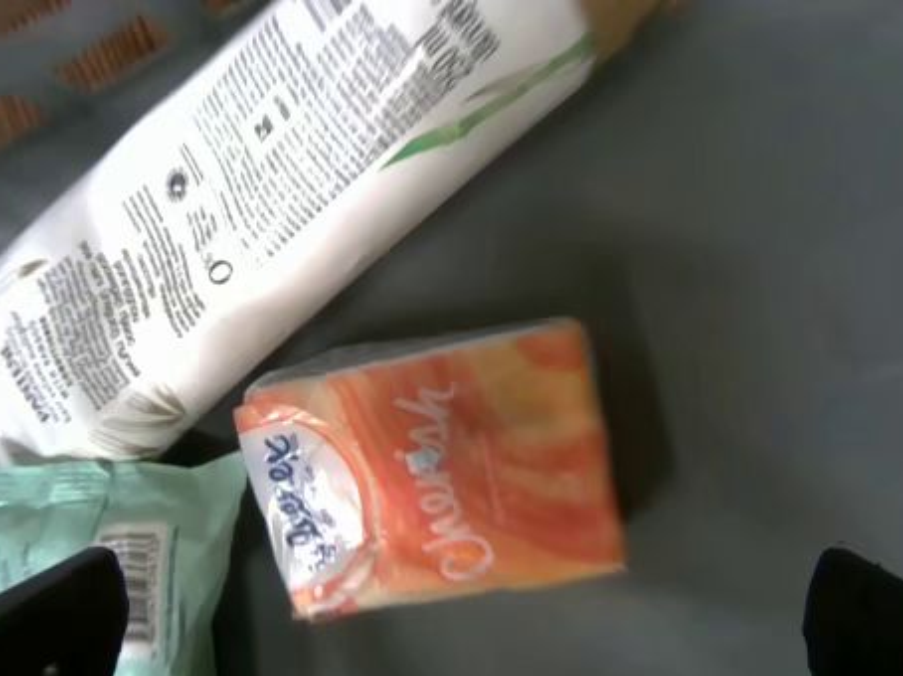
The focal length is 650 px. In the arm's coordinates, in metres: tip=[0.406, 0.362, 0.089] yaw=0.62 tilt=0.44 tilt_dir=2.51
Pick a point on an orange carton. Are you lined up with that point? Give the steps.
Orange carton: at (444, 468)
Going straight down, the gripper lands at: (478, 517)
Error right in the picture ≈ -0.007 m
Error up in the picture ≈ 0.010 m
Picture right, in the arm's axes = (cos(yaw), sin(yaw)) = (cos(0.62), sin(0.62)) = (0.814, 0.581)
Picture up, in the arm's axes = (-sin(yaw), cos(yaw)) = (-0.581, 0.814)
Move = error right * picture right + error up * picture up = -0.007 * (0.814, 0.581) + 0.010 * (-0.581, 0.814) = (-0.012, 0.004) m
Target = tip + move = (0.406, 0.362) + (-0.012, 0.004) = (0.394, 0.366) m
Length of the move = sqrt((-0.012)^2 + 0.004^2) = 0.013 m
Lined up (within 0.02 m)? 0.013 < 0.02, so yes
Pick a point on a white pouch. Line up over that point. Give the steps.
White pouch: at (233, 199)
Going straight down, the gripper lands at: (478, 517)
Error right in the picture ≈ -0.051 m
Error up in the picture ≈ 0.065 m
Picture right, in the arm's axes = (cos(yaw), sin(yaw)) = (cos(0.62), sin(0.62)) = (0.814, 0.581)
Picture up, in the arm's axes = (-sin(yaw), cos(yaw)) = (-0.581, 0.814)
Move = error right * picture right + error up * picture up = -0.051 * (0.814, 0.581) + 0.065 * (-0.581, 0.814) = (-0.079, 0.023) m
Target = tip + move = (0.406, 0.362) + (-0.079, 0.023) = (0.327, 0.385) m
Length of the move = sqrt((-0.079)^2 + 0.023^2) = 0.082 m
Lined up already (within 0.02 m)? 0.082 >= 0.02, so no
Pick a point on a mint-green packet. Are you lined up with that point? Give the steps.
Mint-green packet: at (48, 523)
Going straight down, the gripper lands at: (478, 517)
Error right in the picture ≈ -0.103 m
Error up in the picture ≈ -0.009 m
Picture right, in the arm's axes = (cos(yaw), sin(yaw)) = (cos(0.62), sin(0.62)) = (0.814, 0.581)
Picture up, in the arm's axes = (-sin(yaw), cos(yaw)) = (-0.581, 0.814)
Move = error right * picture right + error up * picture up = -0.103 * (0.814, 0.581) + (-0.009) * (-0.581, 0.814) = (-0.079, -0.067) m
Target = tip + move = (0.406, 0.362) + (-0.079, -0.067) = (0.327, 0.295) m
Length of the move = sqrt((-0.079)^2 + (-0.067)^2) = 0.104 m
Lined up (within 0.02 m)? 0.104 >= 0.02, so no
